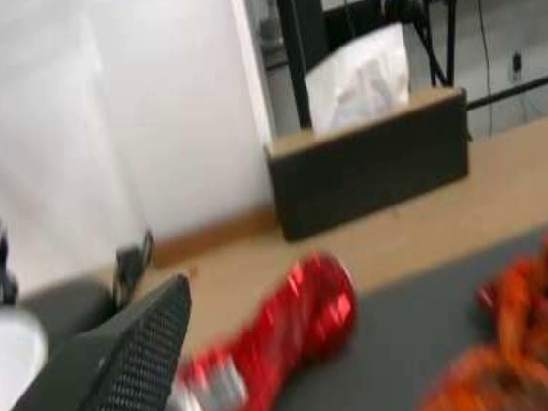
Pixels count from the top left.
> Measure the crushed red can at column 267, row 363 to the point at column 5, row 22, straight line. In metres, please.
roughly 0.472 m
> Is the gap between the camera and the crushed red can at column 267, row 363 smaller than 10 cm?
no
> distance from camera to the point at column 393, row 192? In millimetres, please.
The depth is 528 mm.
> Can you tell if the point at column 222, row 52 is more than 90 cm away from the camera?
no
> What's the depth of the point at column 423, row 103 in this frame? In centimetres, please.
51.2 cm or so.
